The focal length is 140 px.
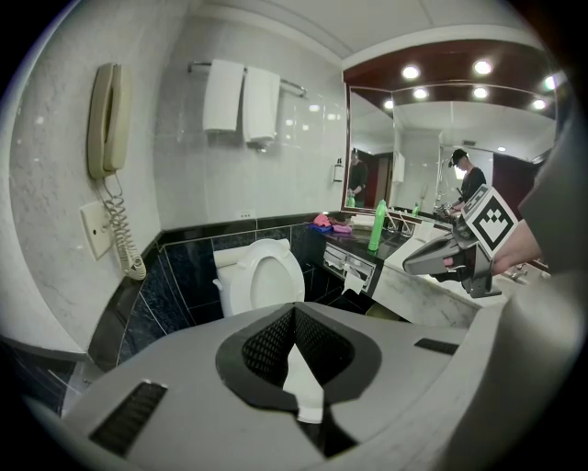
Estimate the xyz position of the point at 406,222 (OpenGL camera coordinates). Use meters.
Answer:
(0.801, 0.087, -0.817)

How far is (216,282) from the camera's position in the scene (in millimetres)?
581

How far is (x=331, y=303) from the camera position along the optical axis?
1.276 meters

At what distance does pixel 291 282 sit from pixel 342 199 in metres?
0.785

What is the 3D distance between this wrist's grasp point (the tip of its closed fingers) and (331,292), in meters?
1.466

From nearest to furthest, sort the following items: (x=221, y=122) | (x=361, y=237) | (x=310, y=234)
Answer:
(x=221, y=122), (x=361, y=237), (x=310, y=234)

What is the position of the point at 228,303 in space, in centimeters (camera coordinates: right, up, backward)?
(-26.5, -28.3, -50.9)

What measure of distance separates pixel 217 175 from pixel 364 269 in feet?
2.680

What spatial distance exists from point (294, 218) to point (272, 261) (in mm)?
361

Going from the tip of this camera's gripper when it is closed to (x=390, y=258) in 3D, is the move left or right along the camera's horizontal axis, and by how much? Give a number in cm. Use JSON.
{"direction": "right", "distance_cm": 43.2}

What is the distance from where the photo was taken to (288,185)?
0.765 meters

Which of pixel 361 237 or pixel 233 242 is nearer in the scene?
pixel 233 242

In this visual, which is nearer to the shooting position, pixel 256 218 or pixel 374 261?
pixel 374 261

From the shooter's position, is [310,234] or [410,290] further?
[310,234]

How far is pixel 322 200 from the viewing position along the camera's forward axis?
94.4 cm

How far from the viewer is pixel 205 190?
1.784 ft

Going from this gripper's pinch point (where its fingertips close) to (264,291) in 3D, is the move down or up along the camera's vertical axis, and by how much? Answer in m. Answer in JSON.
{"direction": "down", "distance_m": 0.202}

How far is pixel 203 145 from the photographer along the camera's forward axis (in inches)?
18.73

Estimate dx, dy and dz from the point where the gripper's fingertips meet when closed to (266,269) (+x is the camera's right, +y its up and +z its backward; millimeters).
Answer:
(-119, -96, -474)

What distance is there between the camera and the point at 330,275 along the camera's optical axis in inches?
51.06

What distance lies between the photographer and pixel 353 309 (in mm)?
1179

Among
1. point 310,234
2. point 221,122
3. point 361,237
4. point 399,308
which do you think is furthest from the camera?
point 310,234

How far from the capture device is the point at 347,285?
681mm

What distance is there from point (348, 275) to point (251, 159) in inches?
29.74

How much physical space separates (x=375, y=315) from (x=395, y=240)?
1.644 feet

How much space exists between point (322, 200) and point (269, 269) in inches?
24.41

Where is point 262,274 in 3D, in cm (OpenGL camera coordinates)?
(-13.1, -17.2, -57.7)
